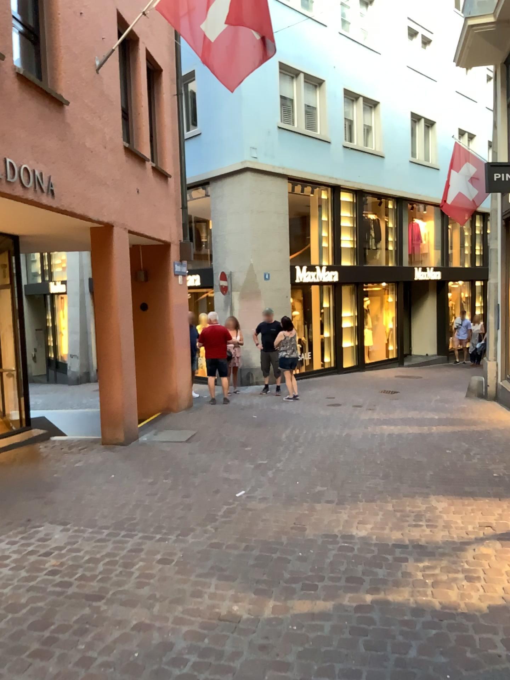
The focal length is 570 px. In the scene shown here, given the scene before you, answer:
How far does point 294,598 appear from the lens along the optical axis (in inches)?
110

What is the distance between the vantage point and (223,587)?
9.54 feet

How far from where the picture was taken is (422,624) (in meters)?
2.50

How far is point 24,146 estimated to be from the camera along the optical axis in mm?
4641

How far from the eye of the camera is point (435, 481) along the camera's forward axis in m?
4.84

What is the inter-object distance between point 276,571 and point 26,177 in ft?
11.8

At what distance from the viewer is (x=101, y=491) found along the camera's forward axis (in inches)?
181

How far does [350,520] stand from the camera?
12.9 feet

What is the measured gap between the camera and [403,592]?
2820mm

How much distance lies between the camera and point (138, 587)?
2.88m

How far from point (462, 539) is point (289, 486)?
165cm

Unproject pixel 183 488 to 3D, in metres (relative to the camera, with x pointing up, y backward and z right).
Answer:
(-1.31, -4.76, -0.59)

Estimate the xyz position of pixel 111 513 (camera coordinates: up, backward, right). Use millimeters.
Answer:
(-1295, -4082, -1023)

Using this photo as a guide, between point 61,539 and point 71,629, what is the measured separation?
114cm

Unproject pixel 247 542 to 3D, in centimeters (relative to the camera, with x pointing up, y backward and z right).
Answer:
(-131, -356, -4)
